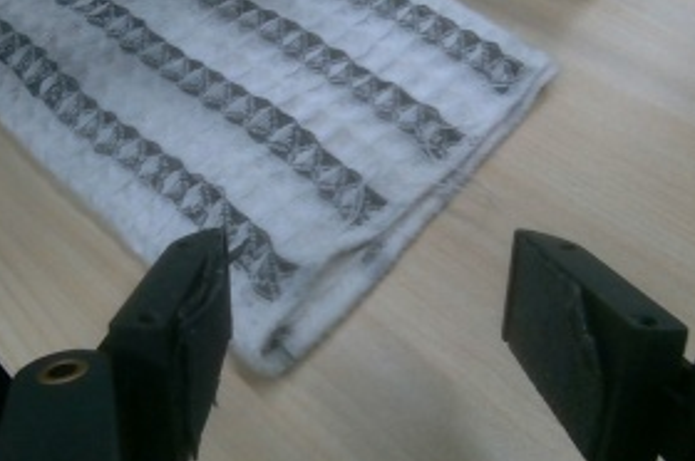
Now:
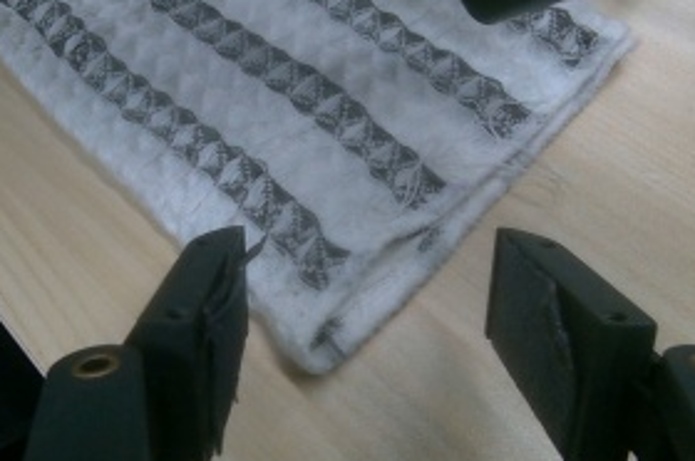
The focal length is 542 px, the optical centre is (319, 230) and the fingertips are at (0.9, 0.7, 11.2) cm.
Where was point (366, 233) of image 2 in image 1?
[314, 248]
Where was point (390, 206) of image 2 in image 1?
[337, 224]
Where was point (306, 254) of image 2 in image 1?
[259, 268]
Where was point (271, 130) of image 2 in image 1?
[229, 158]
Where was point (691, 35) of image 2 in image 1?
[610, 63]
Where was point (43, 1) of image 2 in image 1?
[20, 46]
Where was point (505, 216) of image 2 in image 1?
[442, 230]
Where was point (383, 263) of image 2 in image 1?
[330, 275]
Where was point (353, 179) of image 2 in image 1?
[303, 200]
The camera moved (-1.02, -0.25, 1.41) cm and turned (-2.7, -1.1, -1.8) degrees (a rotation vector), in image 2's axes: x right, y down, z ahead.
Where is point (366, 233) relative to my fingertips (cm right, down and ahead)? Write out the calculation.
Match in image 1: (314, 248)
Lens distortion: small
Without the rotation = (314, 248) rotated by (2.7, 1.1, 1.8) degrees = (324, 222)
Parallax in x = 324 - 366 = -42 px
Pixels from centre = 324 - 319 = 5 px
Depth = (focal length * move right - pixels from centre * move ahead) / parallax = (542 * (-1.02) - 5 * 1.41) / (-42) = (-552.84 - 7.05) / (-42) = -559.89 / (-42) = 13.3 cm
Right of the camera = (x - centre x) * depth / focal length = (366 - 319) * 13.3 / 542 = 1.2 cm
Down from the camera = (y - centre y) * depth / focal length = (233 - 230) * 13.3 / 542 = 0.1 cm
Offset = (right, down, depth) - fingertips = (1.2, 0.1, 13.3) - (0.9, 0.7, 11.2) = (0.3, -0.6, 2.1) cm
Is that point where the fingertips would close? no
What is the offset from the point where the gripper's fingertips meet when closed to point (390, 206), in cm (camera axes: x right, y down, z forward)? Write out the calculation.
Match in image 1: (337, 224)
Lens distortion: small
Without the rotation = (337, 224) rotated by (2.7, 1.1, 1.8) degrees = (348, 199)
Parallax in x = 348 - 390 = -42 px
Pixels from centre = 348 - 319 = 29 px
Depth = (focal length * move right - pixels from centre * move ahead) / parallax = (542 * (-1.02) - 29 * 1.41) / (-42) = (-552.84 - 40.89) / (-42) = -593.73 / (-42) = 14.1 cm
Right of the camera = (x - centre x) * depth / focal length = (390 - 319) * 14.1 / 542 = 1.8 cm
Down from the camera = (y - centre y) * depth / focal length = (206 - 230) * 14.1 / 542 = -0.6 cm
Offset = (right, down, depth) - fingertips = (1.8, -0.6, 14.1) - (0.9, 0.7, 11.2) = (0.9, -1.3, 2.9) cm
Is that point where the fingertips would close? no
